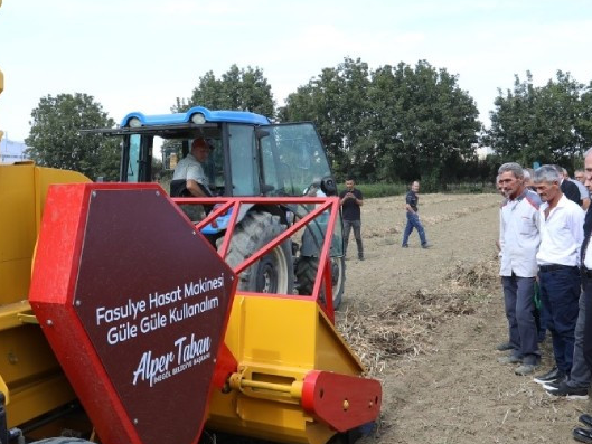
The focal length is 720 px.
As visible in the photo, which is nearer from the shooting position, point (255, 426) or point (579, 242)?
point (255, 426)

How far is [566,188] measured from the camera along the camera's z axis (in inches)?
324

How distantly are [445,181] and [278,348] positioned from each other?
5098cm

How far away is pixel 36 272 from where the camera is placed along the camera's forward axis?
2.42 meters

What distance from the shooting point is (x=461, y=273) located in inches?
426

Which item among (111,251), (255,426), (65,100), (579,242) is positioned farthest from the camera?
(65,100)

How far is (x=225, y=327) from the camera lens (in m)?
3.26

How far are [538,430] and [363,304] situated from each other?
13.7ft

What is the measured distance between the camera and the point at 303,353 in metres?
3.90

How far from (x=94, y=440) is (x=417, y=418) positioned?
8.72ft

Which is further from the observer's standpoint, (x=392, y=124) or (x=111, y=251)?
(x=392, y=124)

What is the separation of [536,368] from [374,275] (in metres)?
5.44

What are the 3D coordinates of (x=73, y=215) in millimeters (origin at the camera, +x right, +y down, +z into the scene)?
(-770, -23, 2413)

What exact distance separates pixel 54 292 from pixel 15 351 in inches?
23.0

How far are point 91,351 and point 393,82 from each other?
5420cm

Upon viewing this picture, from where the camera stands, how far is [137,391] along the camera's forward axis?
2.69 meters

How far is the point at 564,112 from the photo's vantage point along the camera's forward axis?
5574 centimetres

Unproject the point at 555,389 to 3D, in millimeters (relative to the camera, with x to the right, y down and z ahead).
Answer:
(1927, 1270, 5843)

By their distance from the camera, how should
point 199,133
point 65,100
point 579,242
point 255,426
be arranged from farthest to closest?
1. point 65,100
2. point 199,133
3. point 579,242
4. point 255,426

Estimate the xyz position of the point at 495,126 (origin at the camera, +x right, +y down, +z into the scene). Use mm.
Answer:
(14751, -7224, 57475)

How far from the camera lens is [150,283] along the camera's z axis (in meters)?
2.73

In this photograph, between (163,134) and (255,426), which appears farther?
(163,134)

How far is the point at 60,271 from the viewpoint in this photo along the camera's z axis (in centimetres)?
237
